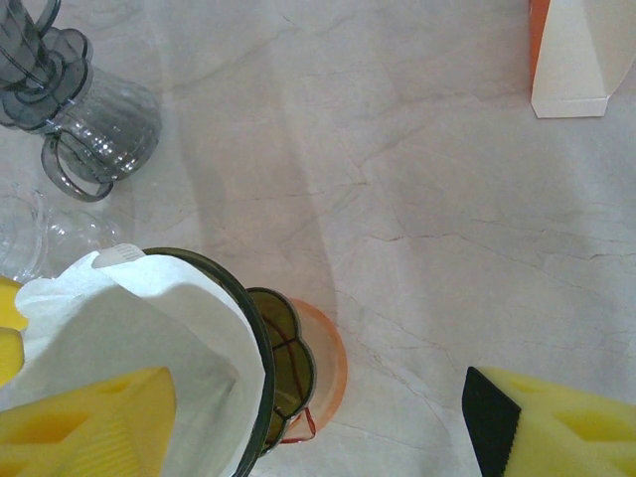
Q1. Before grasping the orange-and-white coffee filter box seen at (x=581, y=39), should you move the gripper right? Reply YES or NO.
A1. YES

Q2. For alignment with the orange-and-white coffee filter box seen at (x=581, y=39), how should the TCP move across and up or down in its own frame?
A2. 7.6 inches right and 3.1 inches up

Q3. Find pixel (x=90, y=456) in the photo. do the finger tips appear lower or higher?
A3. higher

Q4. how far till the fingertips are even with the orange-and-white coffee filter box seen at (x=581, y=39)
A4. 9.8 inches

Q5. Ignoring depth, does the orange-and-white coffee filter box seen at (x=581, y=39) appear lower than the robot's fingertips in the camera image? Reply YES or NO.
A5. NO

